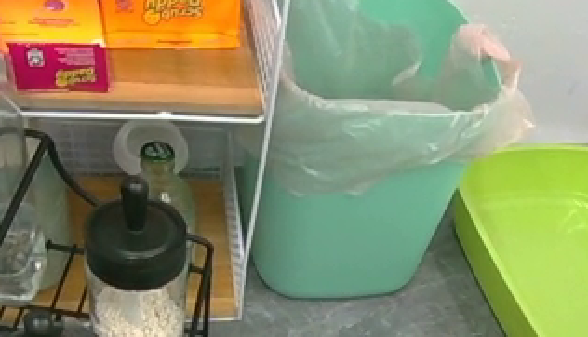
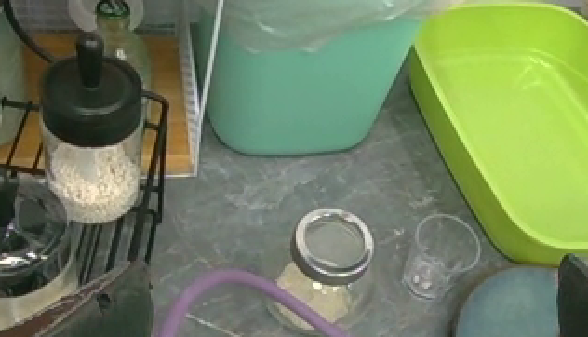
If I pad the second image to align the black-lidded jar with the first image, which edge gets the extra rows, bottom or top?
top

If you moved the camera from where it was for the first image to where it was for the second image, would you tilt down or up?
down

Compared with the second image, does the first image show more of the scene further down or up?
up

